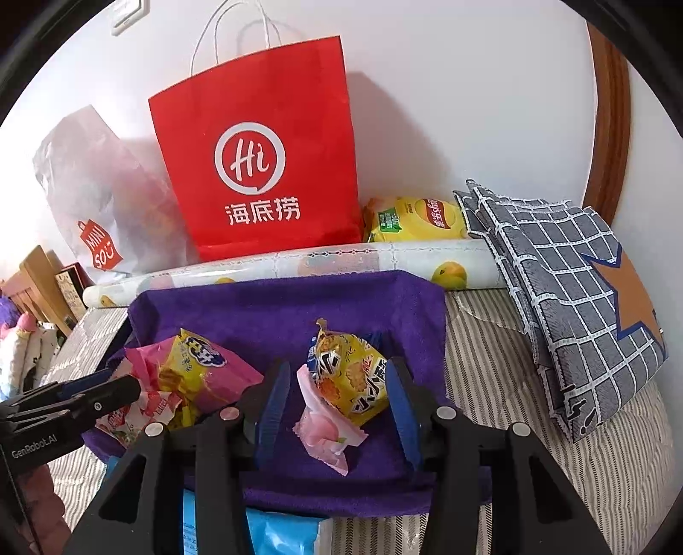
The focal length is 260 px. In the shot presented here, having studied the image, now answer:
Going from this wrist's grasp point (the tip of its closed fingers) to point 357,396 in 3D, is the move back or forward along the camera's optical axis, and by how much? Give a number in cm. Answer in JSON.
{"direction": "forward", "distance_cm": 2.5}

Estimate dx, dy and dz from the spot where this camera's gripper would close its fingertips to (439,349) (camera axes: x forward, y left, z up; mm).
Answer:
(65, -80, -5)

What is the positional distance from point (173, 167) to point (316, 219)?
19.1 cm

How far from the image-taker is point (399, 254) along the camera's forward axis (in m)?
0.265

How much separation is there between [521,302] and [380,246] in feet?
0.521

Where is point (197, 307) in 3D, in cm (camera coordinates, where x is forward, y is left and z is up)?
(28.1, 16.6, -1.2)

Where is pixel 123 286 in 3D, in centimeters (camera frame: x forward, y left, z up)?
(29.4, 31.7, 1.6)

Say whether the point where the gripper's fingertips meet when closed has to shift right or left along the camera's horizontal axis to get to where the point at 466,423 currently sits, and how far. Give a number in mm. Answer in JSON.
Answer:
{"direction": "right", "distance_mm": 40}

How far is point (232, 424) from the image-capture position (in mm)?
70

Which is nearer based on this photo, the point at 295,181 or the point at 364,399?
the point at 364,399

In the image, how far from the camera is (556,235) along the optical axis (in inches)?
9.85

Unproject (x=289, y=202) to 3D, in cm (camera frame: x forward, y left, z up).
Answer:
(27.2, 5.2, 10.4)

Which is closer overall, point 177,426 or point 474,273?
point 177,426

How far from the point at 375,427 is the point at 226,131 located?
0.306m

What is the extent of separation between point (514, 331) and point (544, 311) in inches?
2.55

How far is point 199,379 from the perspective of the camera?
0.160 metres

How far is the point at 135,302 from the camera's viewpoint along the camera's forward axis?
0.871 feet

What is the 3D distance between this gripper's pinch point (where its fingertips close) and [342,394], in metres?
0.032

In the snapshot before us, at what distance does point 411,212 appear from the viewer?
33.0cm

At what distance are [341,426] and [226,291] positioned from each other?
0.211 meters

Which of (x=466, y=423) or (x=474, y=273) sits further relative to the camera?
(x=474, y=273)

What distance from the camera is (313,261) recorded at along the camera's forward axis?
0.880ft

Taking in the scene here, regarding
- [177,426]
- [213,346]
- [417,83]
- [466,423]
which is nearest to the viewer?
[466,423]

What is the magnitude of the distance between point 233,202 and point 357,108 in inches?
8.13

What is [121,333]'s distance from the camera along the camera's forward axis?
0.771ft

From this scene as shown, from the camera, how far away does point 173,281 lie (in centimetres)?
28.2

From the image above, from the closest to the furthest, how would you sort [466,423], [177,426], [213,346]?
[466,423] < [177,426] < [213,346]
